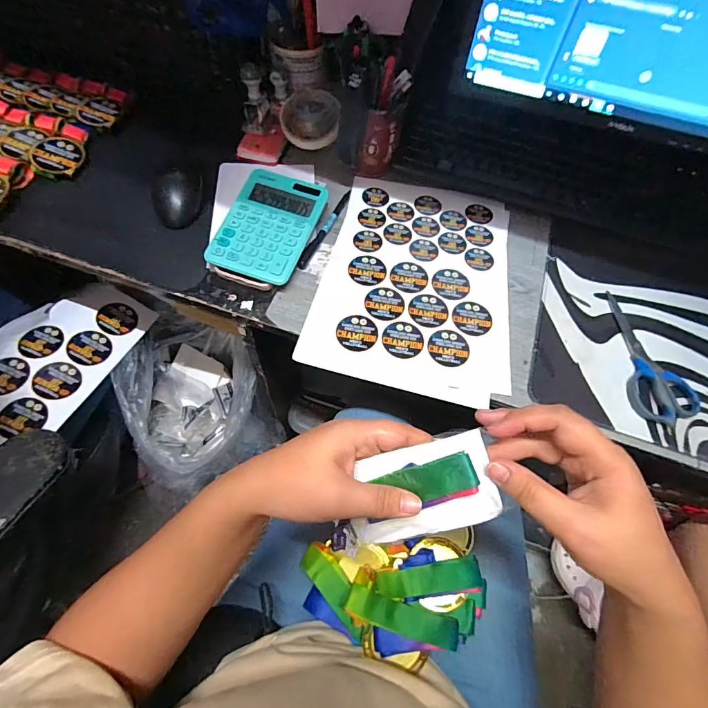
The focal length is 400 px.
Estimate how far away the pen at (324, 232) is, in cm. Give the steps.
Edges: (350, 191), (298, 268)
Physical size across the line of sight ≈ 11.6 cm
Apparent size = √((350 − 298)² + (268 − 191)²) = 93 px
Depth = focal length × physical size / apparent size = 400 × 11.6 / 93 = 49.9 cm
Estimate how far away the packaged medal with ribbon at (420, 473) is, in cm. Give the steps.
Edges: (350, 526), (497, 487)
Physical size across the line of sight ≈ 10.6 cm
Apparent size = √((497 − 350)² + (526 − 487)²) = 152 px
Depth = focal length × physical size / apparent size = 400 × 10.6 / 152 = 27.9 cm
